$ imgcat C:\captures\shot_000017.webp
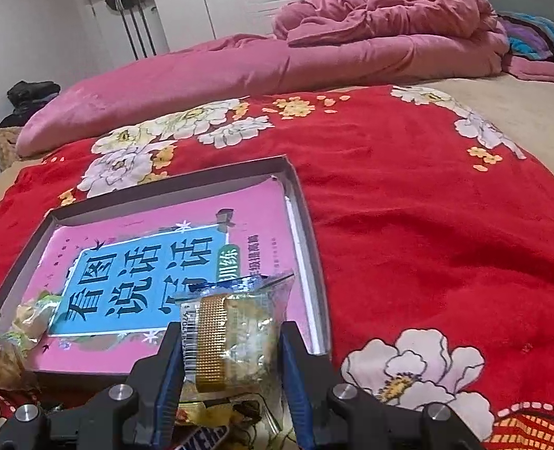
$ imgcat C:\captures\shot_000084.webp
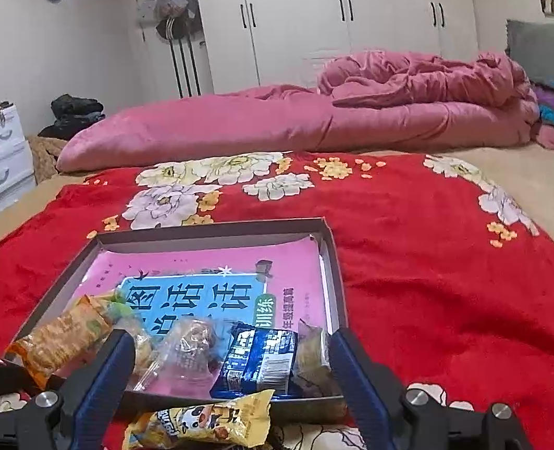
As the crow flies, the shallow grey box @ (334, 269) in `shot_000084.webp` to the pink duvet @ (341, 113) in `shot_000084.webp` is 50.8 cm.
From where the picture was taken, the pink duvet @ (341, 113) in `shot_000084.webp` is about 69.9 cm away.
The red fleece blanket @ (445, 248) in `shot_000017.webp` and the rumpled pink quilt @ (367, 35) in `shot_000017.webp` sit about 63.7 cm from each other.
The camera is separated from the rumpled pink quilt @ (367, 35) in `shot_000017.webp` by 65.2 cm.
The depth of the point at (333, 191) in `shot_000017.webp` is 30.8 cm.
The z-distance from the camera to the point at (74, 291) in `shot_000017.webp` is 25.6 cm.
